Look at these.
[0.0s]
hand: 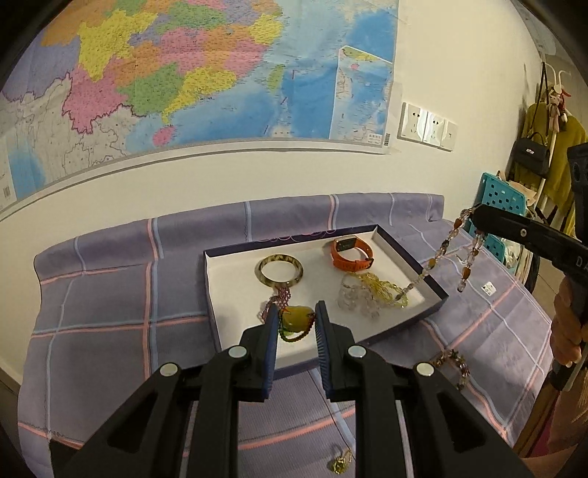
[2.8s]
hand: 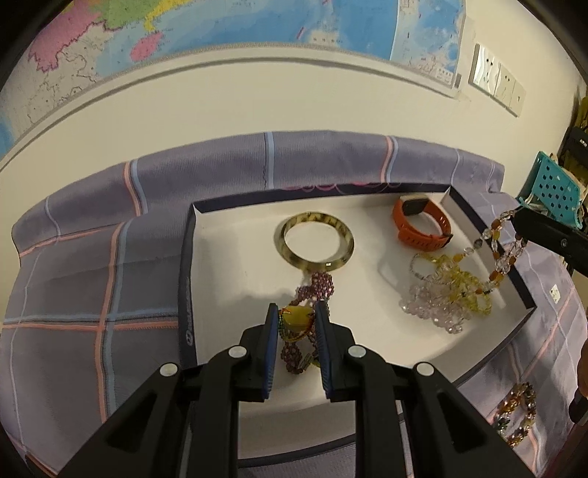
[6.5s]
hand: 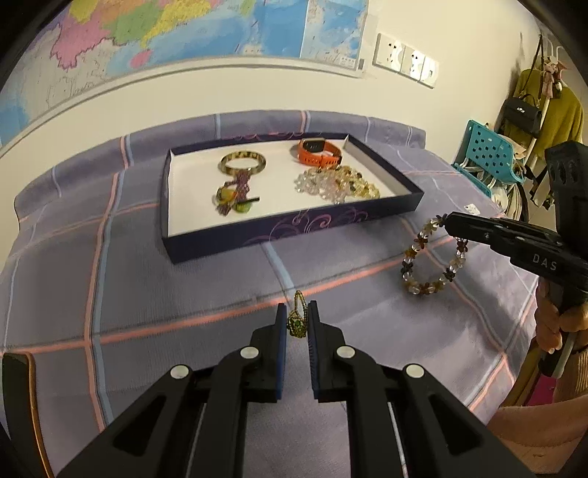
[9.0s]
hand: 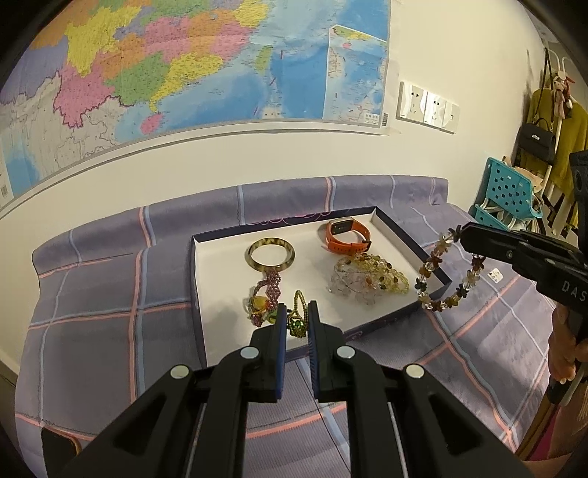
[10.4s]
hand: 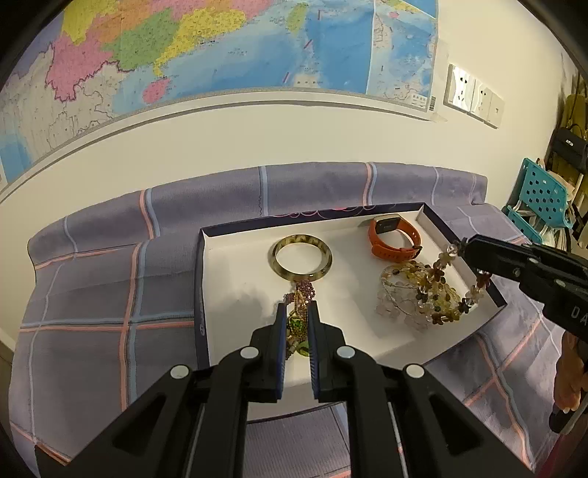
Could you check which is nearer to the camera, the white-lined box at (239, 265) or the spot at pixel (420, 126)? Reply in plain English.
The white-lined box at (239, 265) is closest.
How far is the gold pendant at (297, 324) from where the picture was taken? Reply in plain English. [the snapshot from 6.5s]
About 12.2 cm.
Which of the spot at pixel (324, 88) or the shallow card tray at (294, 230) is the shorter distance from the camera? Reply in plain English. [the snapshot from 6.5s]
The shallow card tray at (294, 230), I think.
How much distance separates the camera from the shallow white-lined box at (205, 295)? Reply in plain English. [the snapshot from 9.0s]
Looks like 24.6 cm.
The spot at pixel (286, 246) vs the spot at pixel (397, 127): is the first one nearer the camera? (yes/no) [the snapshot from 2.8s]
Yes
